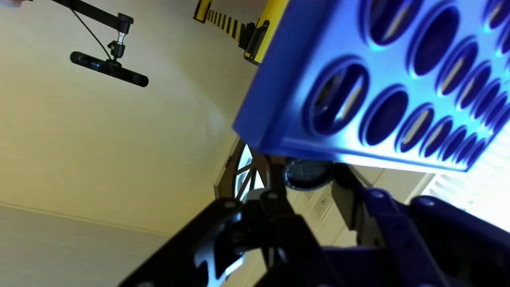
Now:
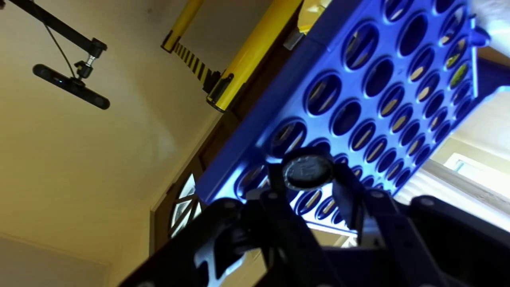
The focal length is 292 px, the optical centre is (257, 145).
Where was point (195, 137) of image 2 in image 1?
hidden
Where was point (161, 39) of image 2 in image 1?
[192, 10]
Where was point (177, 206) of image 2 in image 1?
[238, 177]
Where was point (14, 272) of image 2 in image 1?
[109, 251]
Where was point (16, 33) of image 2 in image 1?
[62, 35]
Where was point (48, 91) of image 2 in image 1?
[101, 86]
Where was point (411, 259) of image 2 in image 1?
on the gripper
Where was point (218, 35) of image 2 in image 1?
out of view
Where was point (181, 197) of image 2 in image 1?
[239, 168]
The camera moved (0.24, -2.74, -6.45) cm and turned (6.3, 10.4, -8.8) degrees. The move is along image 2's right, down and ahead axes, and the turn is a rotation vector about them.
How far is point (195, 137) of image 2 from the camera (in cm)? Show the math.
Match in image 1: hidden, so can't triangulate
Depth by eye ≈ 201.4 cm
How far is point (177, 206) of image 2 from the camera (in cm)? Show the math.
Match in image 1: (238, 177)
Lens distortion: small
With the camera's turn undone = (238, 177) rotated by (-6.3, -10.4, 8.8) degrees = (175, 204)
Shift in x = 175 - 177 = -2 px, too small to triangulate
Depth by eye ≈ 182.4 cm
